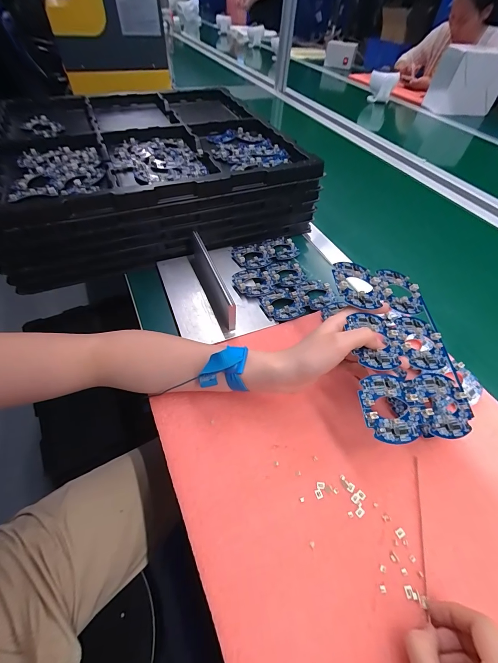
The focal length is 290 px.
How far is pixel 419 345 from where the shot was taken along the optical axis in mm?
325

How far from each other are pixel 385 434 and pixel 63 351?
333mm

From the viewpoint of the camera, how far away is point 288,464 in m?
0.30

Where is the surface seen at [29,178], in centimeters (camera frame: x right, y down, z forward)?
(-34.4, -24.0, 45.2)

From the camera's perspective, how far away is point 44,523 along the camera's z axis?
0.41 m

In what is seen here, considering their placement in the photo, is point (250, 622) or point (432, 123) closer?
point (250, 622)

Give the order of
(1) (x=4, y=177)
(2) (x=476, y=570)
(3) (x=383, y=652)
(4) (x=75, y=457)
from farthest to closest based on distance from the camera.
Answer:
(4) (x=75, y=457) > (1) (x=4, y=177) > (2) (x=476, y=570) > (3) (x=383, y=652)

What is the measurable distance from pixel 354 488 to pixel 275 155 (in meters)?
0.56

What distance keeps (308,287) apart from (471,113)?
136.7 cm

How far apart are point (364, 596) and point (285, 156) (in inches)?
24.98

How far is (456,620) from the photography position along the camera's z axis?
21.7cm

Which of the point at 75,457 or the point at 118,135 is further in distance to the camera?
the point at 75,457

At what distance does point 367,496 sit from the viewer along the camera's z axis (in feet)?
0.94

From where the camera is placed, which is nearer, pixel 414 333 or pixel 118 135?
pixel 414 333

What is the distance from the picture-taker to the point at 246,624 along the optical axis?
0.23 m

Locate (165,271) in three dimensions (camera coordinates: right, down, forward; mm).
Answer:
(-141, -102, 488)

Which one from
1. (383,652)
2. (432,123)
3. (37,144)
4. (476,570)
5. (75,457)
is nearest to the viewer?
(383,652)

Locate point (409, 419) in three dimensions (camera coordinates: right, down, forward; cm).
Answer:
(15.8, 8.6, 28.3)

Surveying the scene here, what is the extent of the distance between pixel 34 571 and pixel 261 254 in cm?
55.9

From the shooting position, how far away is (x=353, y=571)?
251 millimetres

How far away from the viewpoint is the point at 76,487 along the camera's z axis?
0.47 m

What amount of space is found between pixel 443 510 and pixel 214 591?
22.7 cm

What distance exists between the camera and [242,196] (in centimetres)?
47.8
